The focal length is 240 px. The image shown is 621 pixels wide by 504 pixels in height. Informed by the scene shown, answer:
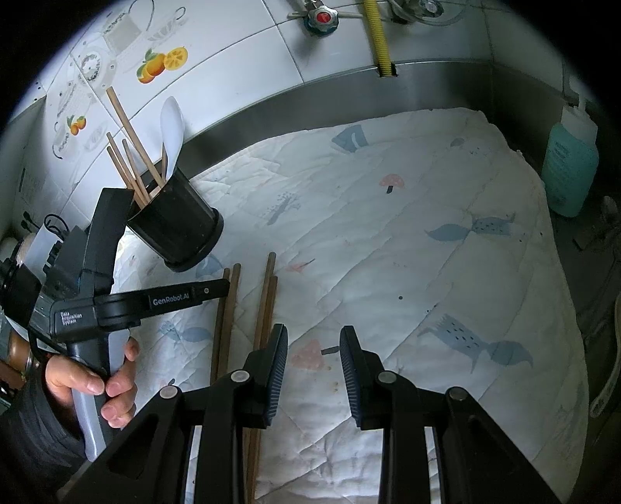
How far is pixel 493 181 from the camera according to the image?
182 mm

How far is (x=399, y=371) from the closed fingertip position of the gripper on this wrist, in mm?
70

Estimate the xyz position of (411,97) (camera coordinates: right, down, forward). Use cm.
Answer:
(14.5, -24.8, 26.1)

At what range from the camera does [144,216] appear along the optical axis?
0.730 feet

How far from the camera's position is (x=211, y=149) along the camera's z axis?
332 mm

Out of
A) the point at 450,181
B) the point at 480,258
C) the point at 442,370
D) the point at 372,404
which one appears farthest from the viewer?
the point at 450,181

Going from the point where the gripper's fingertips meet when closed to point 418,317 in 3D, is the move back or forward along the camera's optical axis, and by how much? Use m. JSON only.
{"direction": "forward", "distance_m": 0.032}

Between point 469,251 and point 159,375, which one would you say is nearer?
point 469,251

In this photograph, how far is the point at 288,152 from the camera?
320 mm

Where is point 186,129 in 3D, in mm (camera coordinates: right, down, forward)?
(-215, -237, 317)

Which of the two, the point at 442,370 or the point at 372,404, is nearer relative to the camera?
the point at 372,404

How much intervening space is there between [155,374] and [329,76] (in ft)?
1.49

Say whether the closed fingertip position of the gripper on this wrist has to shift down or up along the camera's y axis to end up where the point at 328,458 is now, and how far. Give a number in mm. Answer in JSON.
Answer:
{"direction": "down", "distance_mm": 95}

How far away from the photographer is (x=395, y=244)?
0.20 meters

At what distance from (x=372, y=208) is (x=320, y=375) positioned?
16.9 centimetres

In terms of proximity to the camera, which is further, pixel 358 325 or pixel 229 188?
pixel 229 188

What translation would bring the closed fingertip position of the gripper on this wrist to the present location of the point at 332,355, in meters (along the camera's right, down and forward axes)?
(0.014, 0.029, 0.039)

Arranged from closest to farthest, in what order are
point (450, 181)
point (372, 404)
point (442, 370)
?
point (372, 404), point (442, 370), point (450, 181)

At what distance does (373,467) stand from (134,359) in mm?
200

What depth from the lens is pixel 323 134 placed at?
0.30 m

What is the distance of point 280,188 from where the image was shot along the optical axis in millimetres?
318

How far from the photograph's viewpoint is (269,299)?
215 millimetres

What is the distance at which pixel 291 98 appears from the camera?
0.27 metres

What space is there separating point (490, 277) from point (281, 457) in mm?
213

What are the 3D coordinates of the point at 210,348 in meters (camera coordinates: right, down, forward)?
(-0.101, 0.081, 0.213)

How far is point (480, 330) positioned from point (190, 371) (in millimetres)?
263

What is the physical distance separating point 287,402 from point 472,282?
0.17 m
